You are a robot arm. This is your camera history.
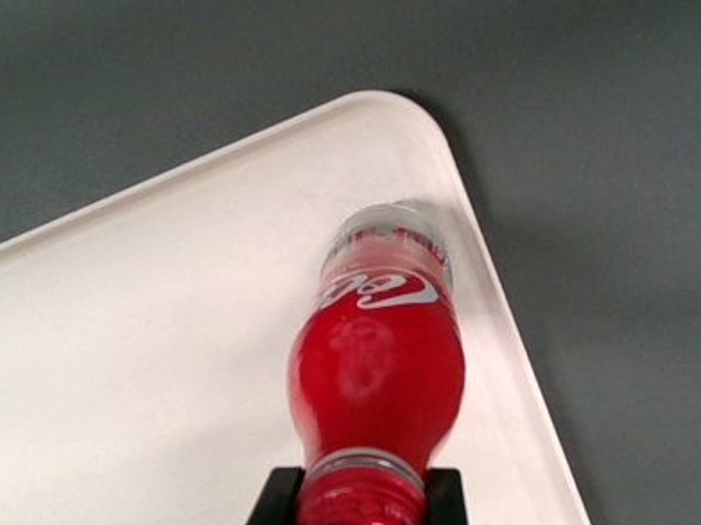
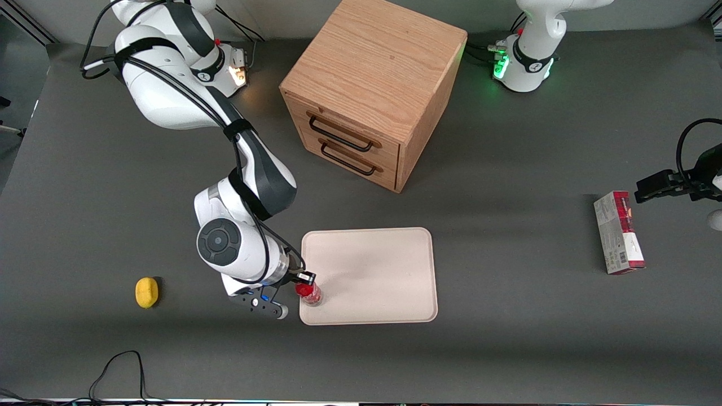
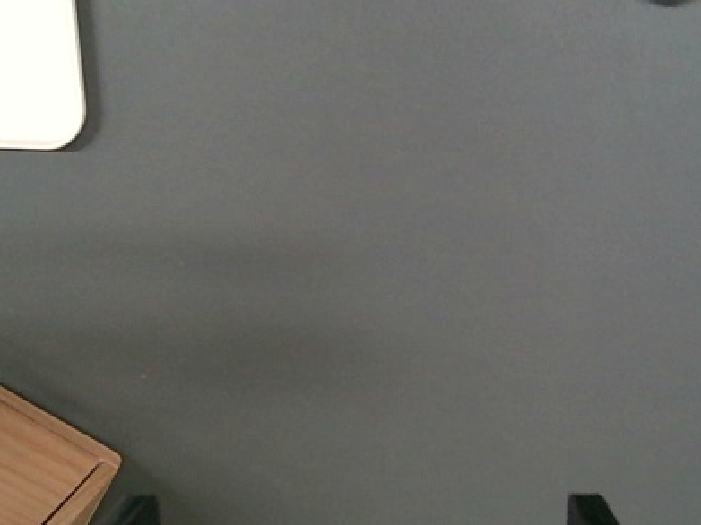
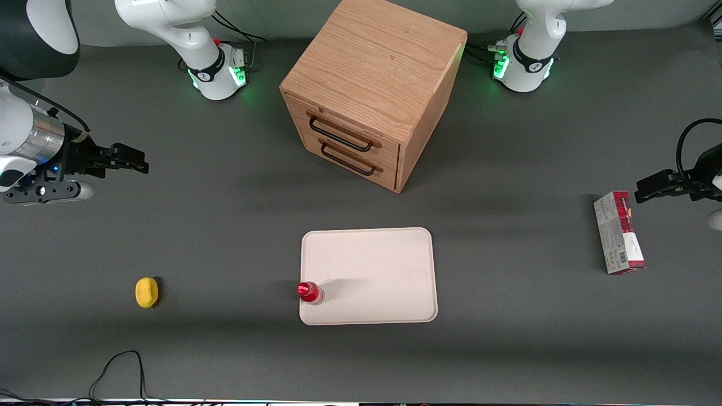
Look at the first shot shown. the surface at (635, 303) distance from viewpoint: 0.29 metres
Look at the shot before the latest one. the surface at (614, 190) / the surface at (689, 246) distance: 0.08 metres
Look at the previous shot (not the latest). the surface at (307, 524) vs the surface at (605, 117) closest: the surface at (605, 117)
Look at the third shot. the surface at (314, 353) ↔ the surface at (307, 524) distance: 0.17 metres
